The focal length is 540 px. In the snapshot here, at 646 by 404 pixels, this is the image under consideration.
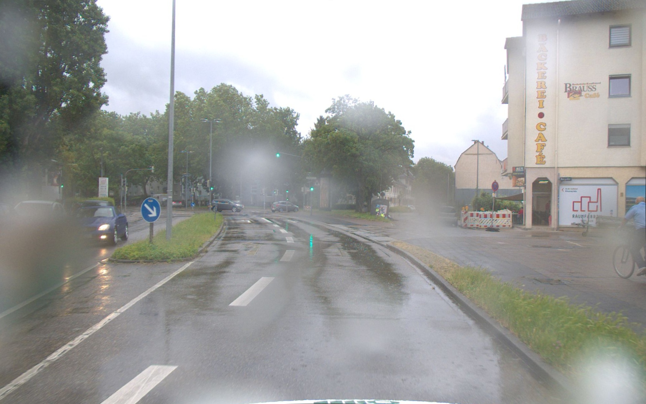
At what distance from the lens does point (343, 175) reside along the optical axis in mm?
60797

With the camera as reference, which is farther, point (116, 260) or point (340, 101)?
point (340, 101)

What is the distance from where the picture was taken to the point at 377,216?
4202 cm

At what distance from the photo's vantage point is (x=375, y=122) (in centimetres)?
4957

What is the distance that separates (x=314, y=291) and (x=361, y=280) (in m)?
1.46

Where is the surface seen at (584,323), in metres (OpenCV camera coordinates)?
(2.72, 1.26, 5.75)

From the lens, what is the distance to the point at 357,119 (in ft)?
169

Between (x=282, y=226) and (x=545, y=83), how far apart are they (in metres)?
18.0

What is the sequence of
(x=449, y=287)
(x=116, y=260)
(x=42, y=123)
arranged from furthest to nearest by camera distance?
(x=42, y=123), (x=116, y=260), (x=449, y=287)

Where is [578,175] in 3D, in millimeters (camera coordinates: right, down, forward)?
(15031, -1302, 32681)

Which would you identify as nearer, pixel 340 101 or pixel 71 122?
pixel 71 122

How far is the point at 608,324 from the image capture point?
19.6ft

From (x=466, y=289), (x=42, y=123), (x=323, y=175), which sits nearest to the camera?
(x=466, y=289)

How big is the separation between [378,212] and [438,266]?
29.4 metres

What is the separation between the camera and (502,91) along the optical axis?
143 ft

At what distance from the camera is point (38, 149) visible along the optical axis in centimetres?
3495

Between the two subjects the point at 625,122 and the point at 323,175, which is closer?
the point at 625,122

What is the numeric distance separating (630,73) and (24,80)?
35968mm

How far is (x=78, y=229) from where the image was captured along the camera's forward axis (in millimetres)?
17986

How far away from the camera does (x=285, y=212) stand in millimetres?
58609

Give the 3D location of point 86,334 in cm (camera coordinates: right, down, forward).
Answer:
(-269, 144, 604)

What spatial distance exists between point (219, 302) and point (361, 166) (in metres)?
44.9

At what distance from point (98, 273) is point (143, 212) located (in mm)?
2807
